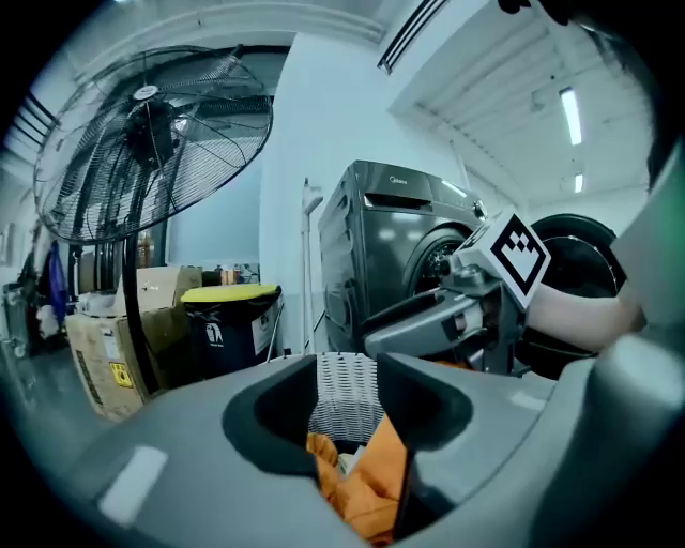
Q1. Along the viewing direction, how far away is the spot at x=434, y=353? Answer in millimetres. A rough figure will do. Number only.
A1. 115

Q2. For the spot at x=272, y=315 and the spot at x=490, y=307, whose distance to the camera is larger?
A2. spot at x=272, y=315

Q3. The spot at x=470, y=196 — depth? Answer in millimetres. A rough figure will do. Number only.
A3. 447

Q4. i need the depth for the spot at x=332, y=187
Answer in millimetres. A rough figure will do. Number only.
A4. 1061

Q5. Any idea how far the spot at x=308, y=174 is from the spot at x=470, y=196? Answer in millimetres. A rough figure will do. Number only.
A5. 982

